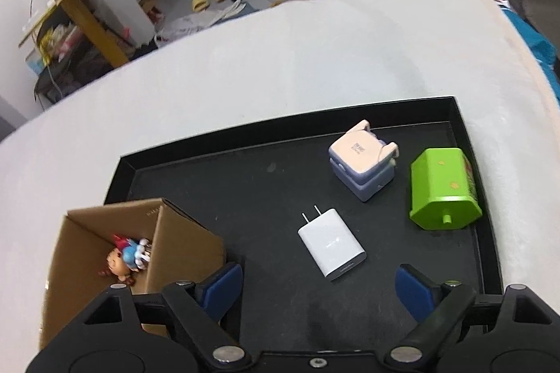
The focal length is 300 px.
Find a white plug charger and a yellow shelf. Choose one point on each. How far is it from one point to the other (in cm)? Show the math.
White plug charger: pixel (332, 246), depth ≈ 23.7 cm
Yellow shelf: pixel (87, 21), depth ≈ 81.8 cm
Difference in the image plane ≈ 124.0 cm
Depth difference = 81.8 - 23.7 = 58.1 cm
Total distance = √(difference in the image plane² + depth difference²) = √(124.0² + 58.1²) = 136.9 cm
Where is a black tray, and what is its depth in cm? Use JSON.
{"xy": [268, 187], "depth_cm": 30.1}
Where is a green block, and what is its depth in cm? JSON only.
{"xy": [443, 189], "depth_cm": 20.5}
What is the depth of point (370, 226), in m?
0.26
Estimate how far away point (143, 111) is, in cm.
42.9
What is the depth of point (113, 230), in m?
0.24
